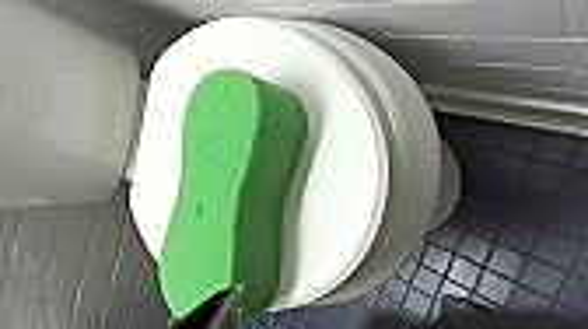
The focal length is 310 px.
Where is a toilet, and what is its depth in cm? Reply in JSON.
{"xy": [376, 190], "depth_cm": 23.4}
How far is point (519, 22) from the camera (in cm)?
26.2
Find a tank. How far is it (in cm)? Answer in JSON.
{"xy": [68, 71], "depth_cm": 53.7}
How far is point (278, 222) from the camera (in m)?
0.284
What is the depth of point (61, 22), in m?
0.543
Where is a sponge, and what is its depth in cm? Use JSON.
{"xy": [243, 134], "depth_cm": 25.5}
